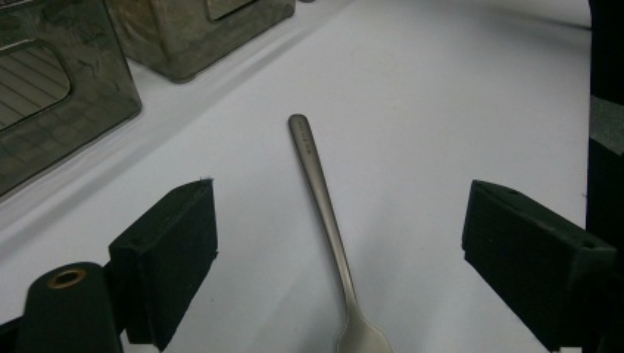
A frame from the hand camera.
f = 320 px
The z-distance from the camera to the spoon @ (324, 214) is 17 cm.
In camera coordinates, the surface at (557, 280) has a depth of 6 cm.
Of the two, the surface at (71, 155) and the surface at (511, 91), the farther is the surface at (511, 91).
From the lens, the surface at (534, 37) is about 32 cm away.
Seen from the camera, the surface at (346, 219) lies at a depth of 17 cm.
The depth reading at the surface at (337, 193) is 18 cm.
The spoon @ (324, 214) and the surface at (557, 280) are 11 cm apart.
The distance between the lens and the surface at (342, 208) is 18 cm.
